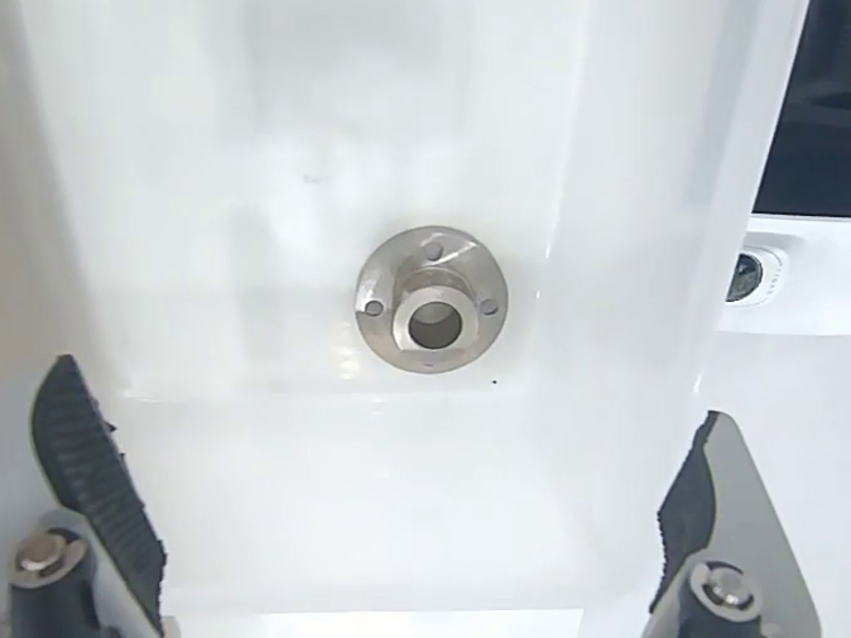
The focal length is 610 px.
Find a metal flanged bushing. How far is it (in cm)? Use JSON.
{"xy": [431, 293], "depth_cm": 19.9}
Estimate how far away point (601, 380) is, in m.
0.184
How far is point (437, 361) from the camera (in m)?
0.216
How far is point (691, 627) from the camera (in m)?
0.077
